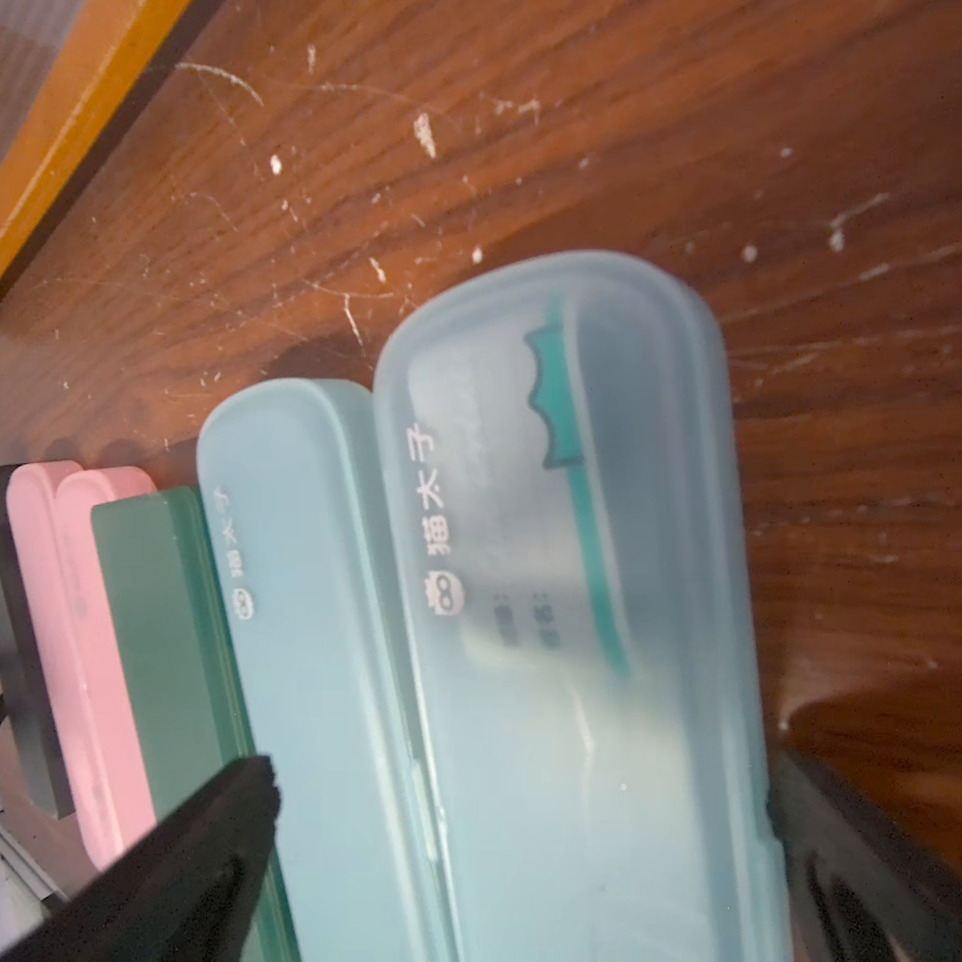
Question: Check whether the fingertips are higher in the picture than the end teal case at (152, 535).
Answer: no

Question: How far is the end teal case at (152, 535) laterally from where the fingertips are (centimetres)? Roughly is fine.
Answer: 12 cm to the left

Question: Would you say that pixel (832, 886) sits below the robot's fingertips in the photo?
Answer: yes

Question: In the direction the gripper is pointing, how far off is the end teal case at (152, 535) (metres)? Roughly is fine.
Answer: 0.09 m

